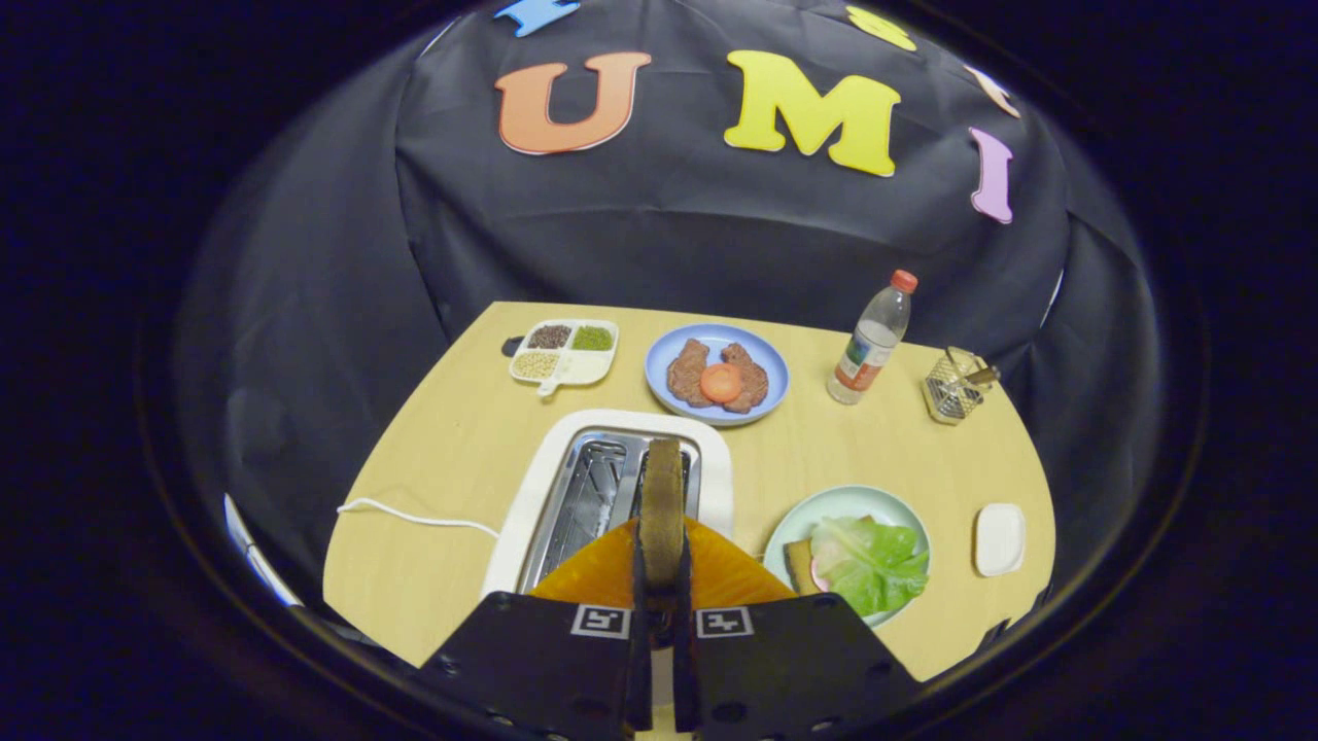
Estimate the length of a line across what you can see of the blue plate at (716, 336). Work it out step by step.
True size ≈ 20.6 cm
Edge pixels: (648, 350), (784, 396)
Size in the image = sqrt((784 - 648)^2 + (396 - 350)^2) = 144 px
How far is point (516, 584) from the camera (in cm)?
12.2
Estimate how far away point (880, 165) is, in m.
0.417
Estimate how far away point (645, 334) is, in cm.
54.5
